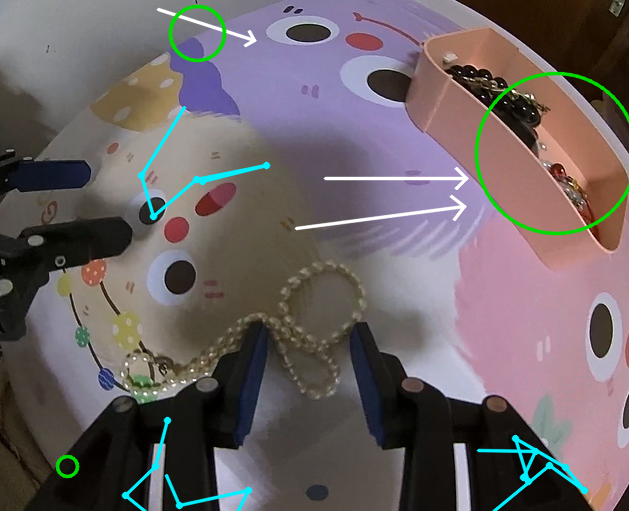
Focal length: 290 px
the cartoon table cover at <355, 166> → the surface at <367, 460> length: 0.155 m
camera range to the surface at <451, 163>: 0.161 m
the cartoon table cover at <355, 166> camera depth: 0.157 m
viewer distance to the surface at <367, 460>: 0.110 m
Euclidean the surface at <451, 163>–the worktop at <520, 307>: 0.098 m
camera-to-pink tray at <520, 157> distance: 0.117 m
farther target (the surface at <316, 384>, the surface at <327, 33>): the surface at <327, 33>
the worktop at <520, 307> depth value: 0.134 m
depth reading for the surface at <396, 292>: 0.135 m
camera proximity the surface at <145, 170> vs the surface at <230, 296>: the surface at <230, 296>
